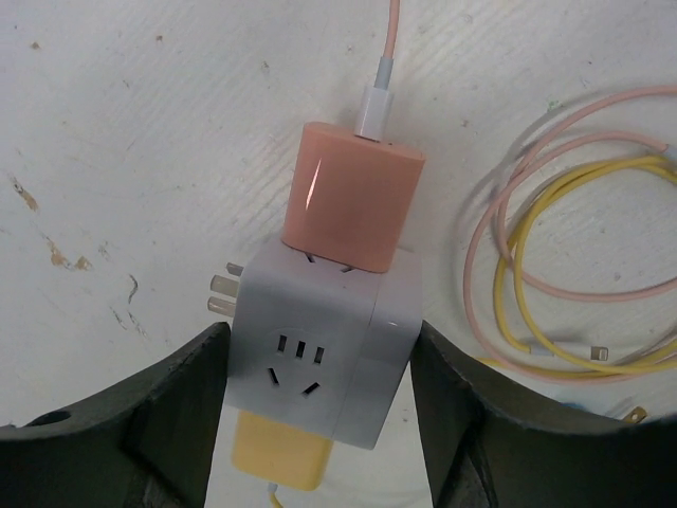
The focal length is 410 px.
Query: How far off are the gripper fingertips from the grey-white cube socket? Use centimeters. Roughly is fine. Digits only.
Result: 2
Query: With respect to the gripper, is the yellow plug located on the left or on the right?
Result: left
